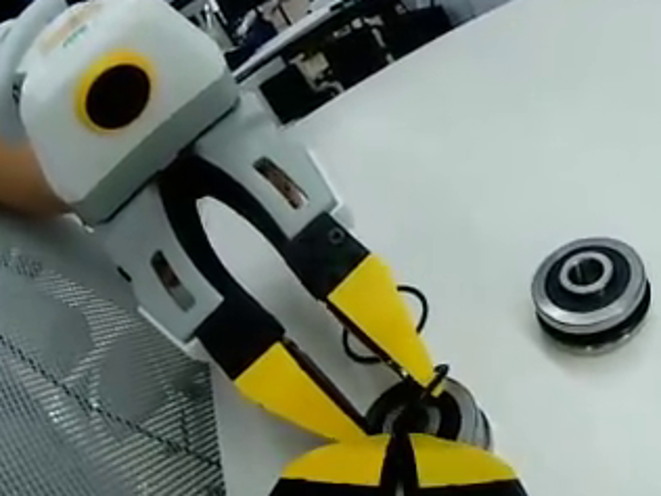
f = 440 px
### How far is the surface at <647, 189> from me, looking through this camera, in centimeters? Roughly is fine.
Depth: 17 centimeters.

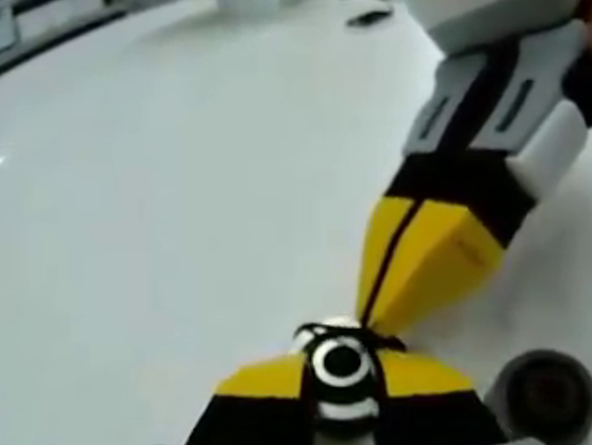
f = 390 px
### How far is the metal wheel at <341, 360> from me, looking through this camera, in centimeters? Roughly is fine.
Depth: 13 centimeters.

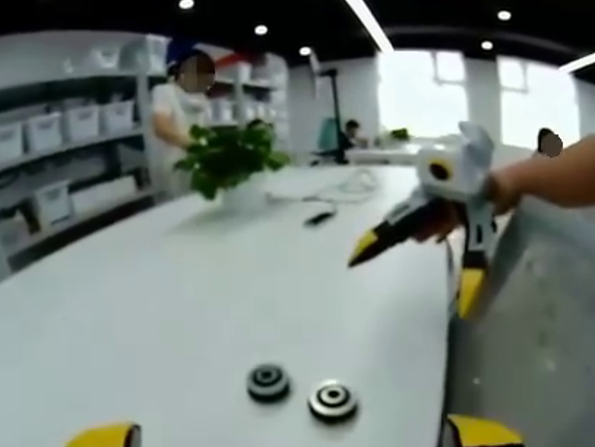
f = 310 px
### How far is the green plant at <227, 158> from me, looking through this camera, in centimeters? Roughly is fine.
Depth: 89 centimeters.

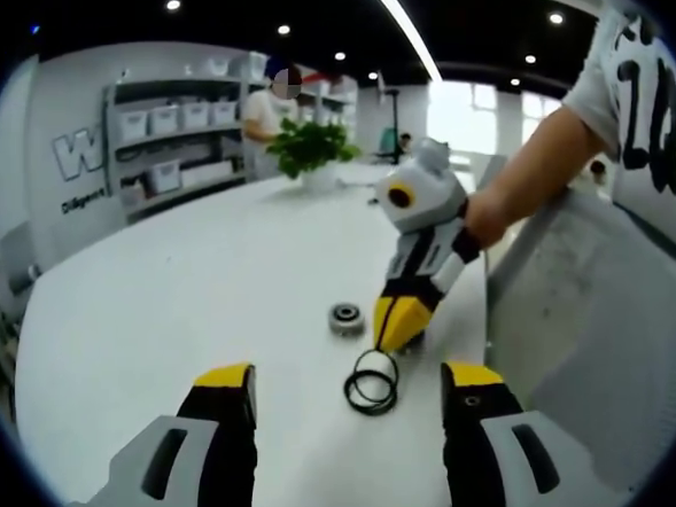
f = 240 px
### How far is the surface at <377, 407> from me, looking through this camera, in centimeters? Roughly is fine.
Depth: 18 centimeters.

